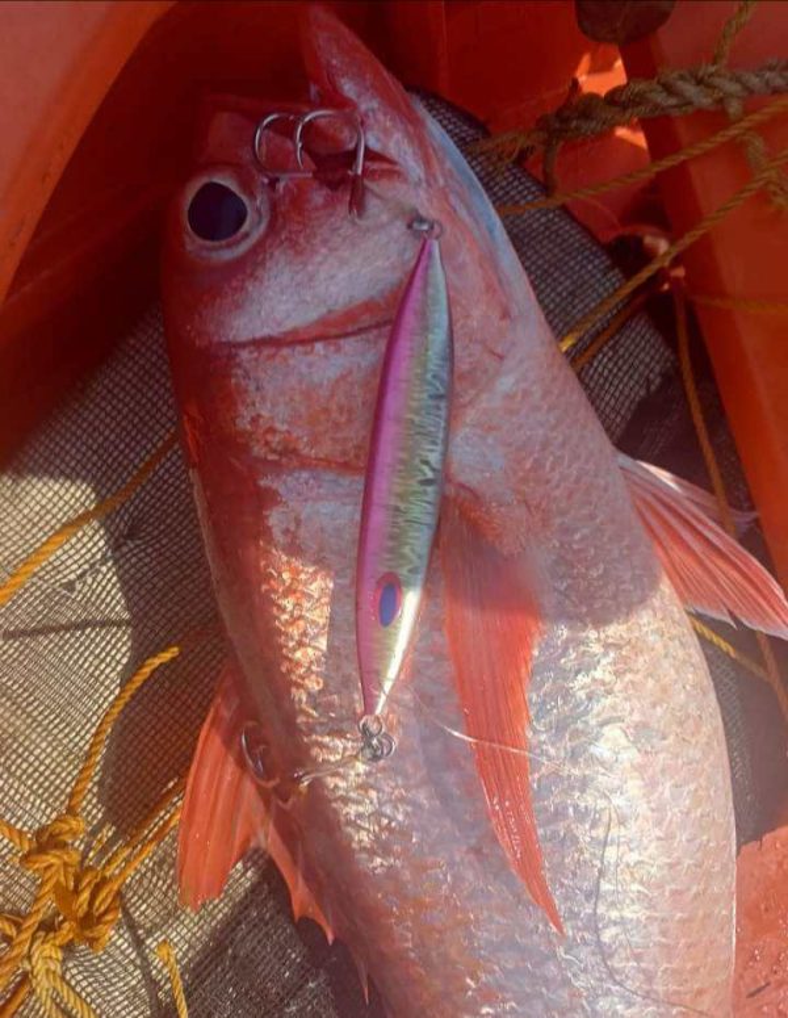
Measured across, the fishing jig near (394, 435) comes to 2 centimeters.
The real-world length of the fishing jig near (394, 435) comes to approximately 18 centimeters.
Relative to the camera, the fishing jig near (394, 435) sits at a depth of 38 centimeters.
